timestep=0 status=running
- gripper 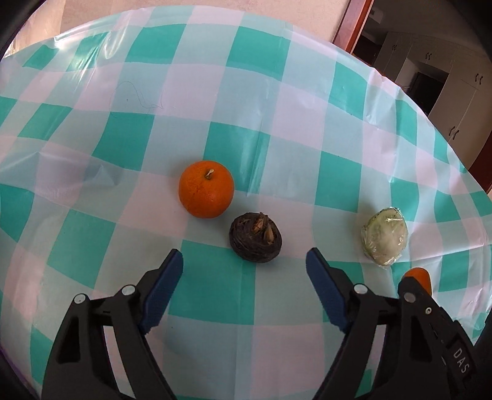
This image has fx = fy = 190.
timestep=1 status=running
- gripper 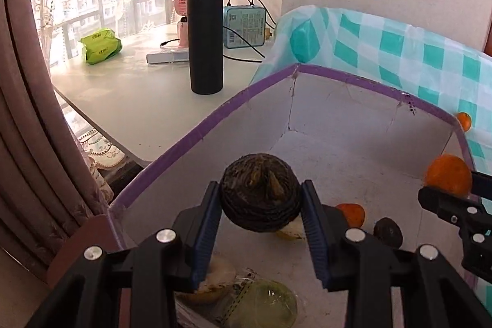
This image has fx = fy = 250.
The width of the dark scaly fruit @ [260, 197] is 3.7 centimetres.
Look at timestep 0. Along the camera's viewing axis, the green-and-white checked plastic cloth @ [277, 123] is 16.6 centimetres out.
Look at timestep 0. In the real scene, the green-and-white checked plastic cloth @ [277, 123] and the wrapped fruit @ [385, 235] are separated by 15.2 centimetres, point to point.
